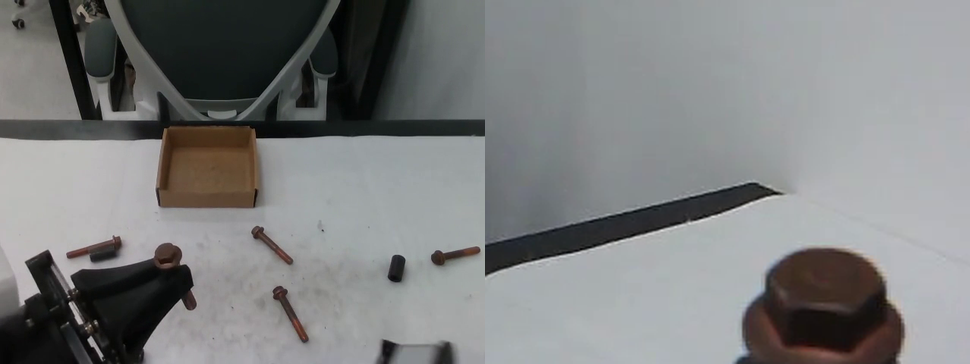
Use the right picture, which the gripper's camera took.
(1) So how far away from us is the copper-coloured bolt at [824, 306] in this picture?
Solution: about 93 mm
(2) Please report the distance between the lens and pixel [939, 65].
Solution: about 750 mm
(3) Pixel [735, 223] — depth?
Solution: about 827 mm
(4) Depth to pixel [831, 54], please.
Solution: about 829 mm
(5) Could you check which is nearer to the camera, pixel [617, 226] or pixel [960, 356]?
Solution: pixel [960, 356]
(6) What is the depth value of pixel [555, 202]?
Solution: about 1206 mm
